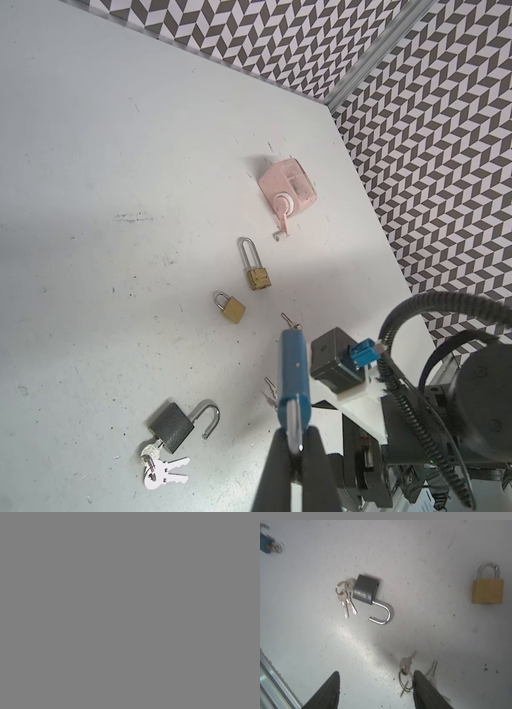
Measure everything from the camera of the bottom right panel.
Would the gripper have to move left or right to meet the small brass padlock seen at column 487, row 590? Right.
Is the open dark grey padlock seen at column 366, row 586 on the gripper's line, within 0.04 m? No.
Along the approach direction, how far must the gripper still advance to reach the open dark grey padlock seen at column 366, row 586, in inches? 3.2 in.
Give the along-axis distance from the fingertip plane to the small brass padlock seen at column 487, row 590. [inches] 1.9 in.
